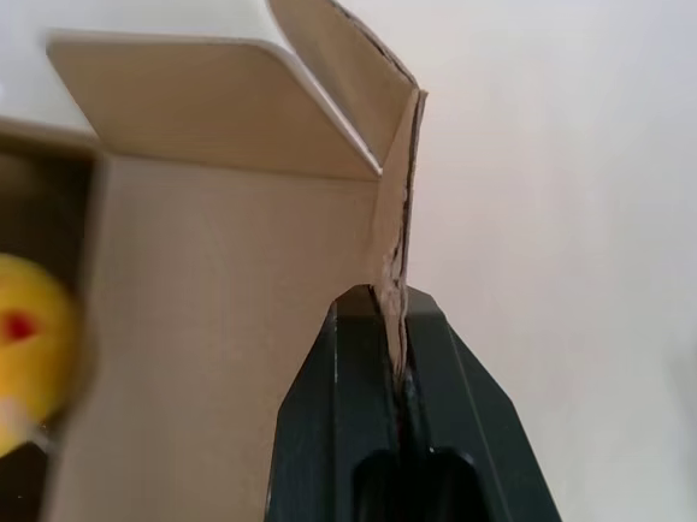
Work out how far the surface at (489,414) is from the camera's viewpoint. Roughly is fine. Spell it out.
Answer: Six centimetres
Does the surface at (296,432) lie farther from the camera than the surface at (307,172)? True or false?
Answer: False
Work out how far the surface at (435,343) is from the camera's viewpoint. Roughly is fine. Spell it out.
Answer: Seven centimetres
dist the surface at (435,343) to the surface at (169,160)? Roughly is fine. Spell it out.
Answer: Eleven centimetres
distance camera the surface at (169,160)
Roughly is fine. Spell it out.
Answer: Fifteen centimetres
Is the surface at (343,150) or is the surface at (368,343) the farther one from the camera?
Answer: The surface at (343,150)
